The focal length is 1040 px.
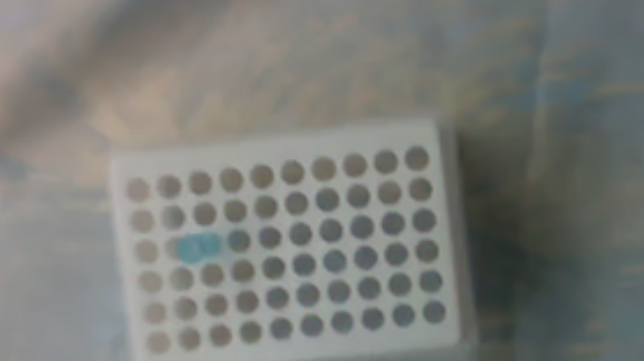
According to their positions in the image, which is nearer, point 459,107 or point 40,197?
point 459,107

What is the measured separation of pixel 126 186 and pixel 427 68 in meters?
0.121

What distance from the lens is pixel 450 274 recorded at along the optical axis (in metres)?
0.349

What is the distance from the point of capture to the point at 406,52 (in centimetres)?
40.4

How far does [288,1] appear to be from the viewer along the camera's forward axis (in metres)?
0.410

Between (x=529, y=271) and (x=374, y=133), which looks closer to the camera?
(x=374, y=133)

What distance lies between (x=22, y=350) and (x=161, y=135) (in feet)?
0.335

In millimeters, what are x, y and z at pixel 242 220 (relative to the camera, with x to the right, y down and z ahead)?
(-27, 14, 358)

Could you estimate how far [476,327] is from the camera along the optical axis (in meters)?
0.401

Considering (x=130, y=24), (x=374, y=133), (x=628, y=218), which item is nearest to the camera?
(x=374, y=133)

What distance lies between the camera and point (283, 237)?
355mm

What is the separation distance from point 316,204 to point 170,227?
50 millimetres

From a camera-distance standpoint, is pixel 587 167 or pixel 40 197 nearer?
pixel 587 167

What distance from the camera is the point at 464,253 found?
35.7cm

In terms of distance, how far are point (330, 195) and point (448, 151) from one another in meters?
0.043

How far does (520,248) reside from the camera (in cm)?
39.8

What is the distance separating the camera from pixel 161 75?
1.372ft

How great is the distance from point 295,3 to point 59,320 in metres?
0.155

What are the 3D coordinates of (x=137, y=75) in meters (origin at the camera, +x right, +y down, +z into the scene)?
(-0.070, -0.040, 0.419)

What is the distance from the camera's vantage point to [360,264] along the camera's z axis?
351 millimetres

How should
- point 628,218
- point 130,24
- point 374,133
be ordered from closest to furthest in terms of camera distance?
1. point 374,133
2. point 628,218
3. point 130,24

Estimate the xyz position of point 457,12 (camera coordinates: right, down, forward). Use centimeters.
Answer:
(5.2, -6.4, 40.1)

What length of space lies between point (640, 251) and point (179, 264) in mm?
172
